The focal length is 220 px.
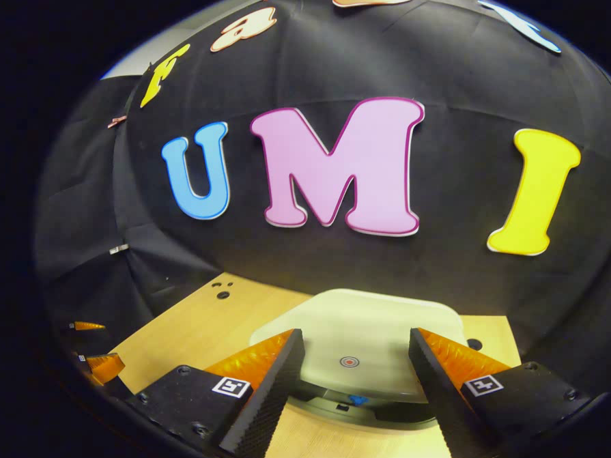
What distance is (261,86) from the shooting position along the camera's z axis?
373mm

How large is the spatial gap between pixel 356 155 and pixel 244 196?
297 millimetres

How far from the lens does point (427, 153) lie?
29.3 cm

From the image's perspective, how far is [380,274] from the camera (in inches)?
18.28

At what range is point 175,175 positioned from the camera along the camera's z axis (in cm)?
58.0

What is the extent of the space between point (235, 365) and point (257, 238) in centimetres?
50.7

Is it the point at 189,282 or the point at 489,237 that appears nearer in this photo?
the point at 489,237

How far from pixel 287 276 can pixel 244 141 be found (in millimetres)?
434

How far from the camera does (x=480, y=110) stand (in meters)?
0.210

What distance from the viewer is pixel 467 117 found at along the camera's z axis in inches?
9.03

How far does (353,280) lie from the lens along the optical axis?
20.30 inches

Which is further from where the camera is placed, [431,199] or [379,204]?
[379,204]

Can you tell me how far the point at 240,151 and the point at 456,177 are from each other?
44.8 cm

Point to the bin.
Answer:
[355, 407]

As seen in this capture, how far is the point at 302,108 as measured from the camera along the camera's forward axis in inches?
14.07

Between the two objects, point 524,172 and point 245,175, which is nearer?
point 524,172

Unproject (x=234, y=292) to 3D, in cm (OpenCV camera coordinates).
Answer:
(-26.9, 25.3, 74.2)

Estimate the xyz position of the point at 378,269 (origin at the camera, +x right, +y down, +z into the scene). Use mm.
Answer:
(161, 104, 460)
